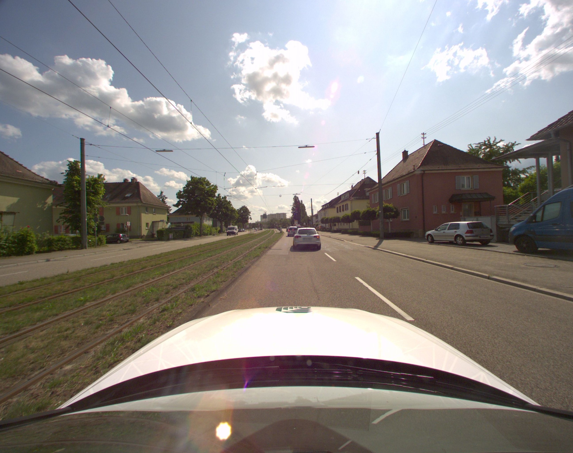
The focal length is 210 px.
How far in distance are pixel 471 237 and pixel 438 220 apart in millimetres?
10606

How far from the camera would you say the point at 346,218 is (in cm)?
3700

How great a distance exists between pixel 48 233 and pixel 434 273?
32608mm

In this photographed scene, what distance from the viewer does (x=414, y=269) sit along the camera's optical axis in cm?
724

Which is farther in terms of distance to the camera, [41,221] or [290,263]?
[41,221]

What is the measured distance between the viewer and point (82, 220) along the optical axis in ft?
67.6

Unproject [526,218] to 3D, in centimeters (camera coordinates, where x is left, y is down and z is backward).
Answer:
(-1026, -28, -932)

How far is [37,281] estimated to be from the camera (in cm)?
668

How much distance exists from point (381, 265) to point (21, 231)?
3009cm

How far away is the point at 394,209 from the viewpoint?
22.7m

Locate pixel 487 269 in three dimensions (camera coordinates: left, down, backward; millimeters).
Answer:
(-6201, 1376, -6757)

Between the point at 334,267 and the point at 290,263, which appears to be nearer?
the point at 334,267

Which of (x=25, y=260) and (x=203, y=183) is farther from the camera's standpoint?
(x=203, y=183)

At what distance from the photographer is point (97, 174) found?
24067mm

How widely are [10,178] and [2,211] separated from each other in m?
2.85

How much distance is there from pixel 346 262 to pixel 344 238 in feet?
51.4

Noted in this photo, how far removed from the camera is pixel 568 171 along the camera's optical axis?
1008 centimetres

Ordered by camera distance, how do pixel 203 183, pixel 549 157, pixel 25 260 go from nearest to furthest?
pixel 549 157
pixel 25 260
pixel 203 183

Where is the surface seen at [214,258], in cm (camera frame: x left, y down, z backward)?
(389, 168, -1105)

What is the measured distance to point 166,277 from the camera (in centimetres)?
697

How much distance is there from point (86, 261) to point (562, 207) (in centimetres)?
2305

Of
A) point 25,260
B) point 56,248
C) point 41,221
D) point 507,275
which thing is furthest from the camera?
point 41,221

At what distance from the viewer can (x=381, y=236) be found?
22781 millimetres
